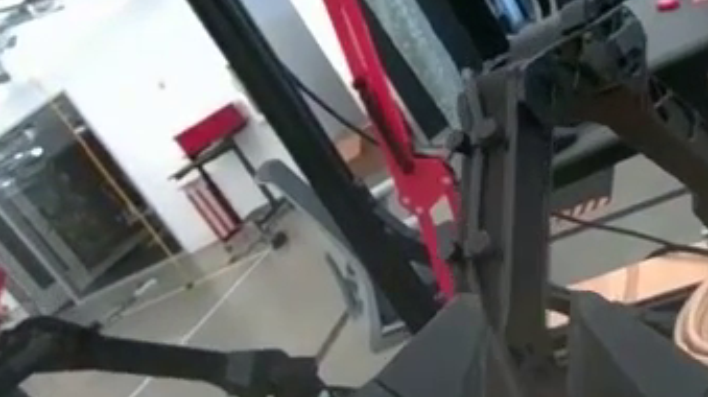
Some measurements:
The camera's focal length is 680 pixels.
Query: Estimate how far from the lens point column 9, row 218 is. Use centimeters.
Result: 553.4 centimeters
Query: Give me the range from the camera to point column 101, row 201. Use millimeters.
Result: 5856 millimeters
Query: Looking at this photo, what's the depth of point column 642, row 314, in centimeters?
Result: 68.3 centimeters
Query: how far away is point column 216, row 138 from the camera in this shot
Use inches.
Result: 233.7 inches
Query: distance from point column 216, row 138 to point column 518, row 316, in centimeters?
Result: 576.7 centimeters
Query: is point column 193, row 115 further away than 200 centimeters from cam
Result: yes
